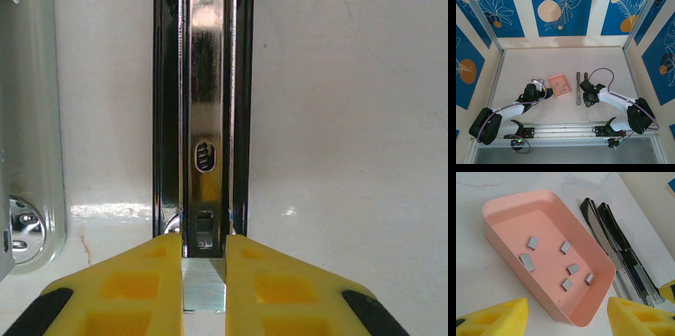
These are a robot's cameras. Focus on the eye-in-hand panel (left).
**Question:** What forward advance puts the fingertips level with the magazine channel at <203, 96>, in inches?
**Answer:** 0.7 in.

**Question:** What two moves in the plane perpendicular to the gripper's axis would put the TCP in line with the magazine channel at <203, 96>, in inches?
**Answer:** Left by 0.0 in; up by 1.5 in.

